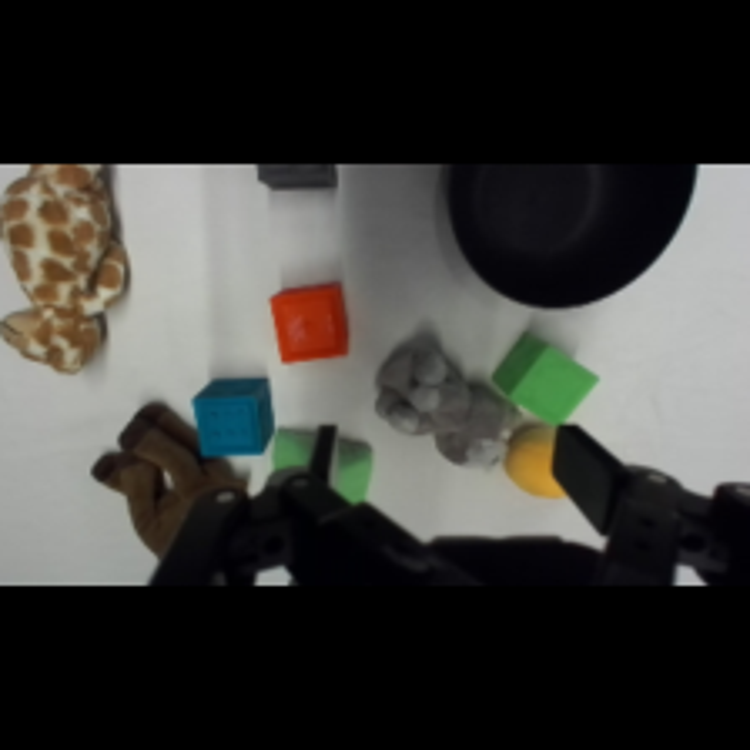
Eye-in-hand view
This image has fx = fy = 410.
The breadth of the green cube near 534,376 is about 7.0 cm.
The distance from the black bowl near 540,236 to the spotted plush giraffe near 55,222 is 37.9 cm.
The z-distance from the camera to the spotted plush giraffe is 29.0 cm.
